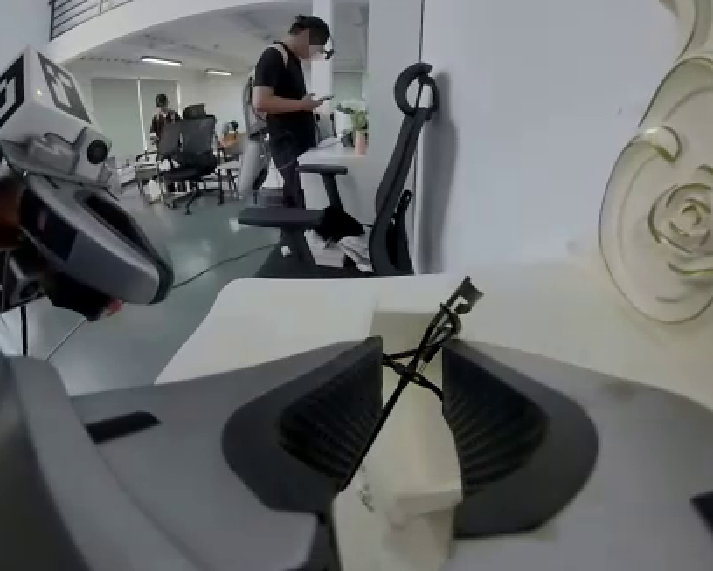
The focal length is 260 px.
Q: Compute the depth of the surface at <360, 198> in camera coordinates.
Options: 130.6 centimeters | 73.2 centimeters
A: 130.6 centimeters
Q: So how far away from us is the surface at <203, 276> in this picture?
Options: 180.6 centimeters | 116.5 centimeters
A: 180.6 centimeters
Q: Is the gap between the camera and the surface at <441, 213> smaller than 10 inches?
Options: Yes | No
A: No
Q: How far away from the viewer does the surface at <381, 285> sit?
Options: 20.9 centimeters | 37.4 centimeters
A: 37.4 centimeters
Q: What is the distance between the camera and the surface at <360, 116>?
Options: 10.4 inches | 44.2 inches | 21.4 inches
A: 44.2 inches
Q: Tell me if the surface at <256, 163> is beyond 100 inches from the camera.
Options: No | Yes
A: No
